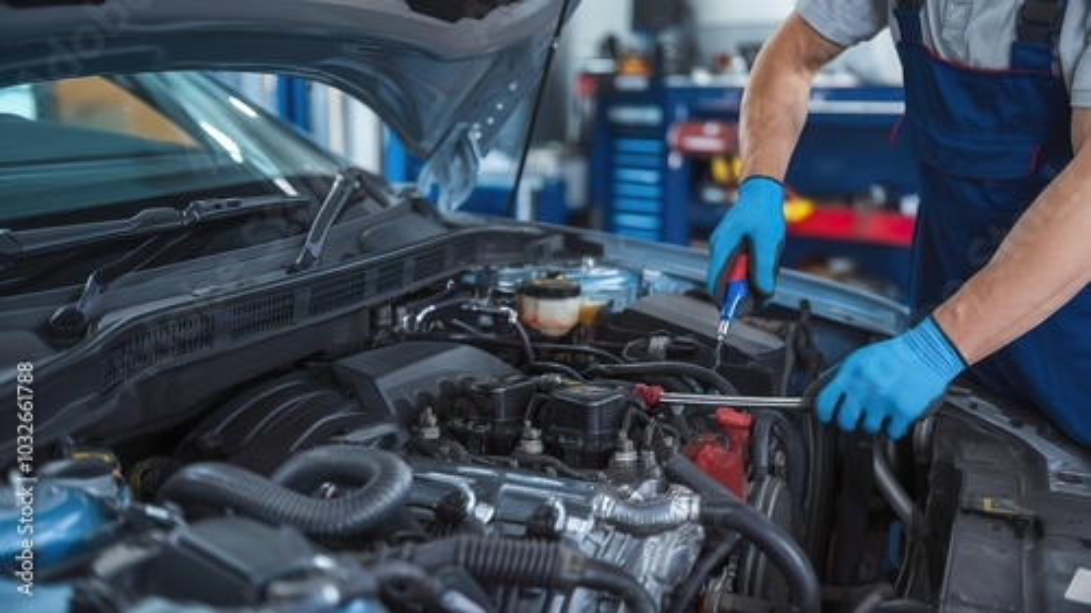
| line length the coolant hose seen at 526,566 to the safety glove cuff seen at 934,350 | 65 cm |
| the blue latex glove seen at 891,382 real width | 10 cm |
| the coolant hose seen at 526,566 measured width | 4 cm |
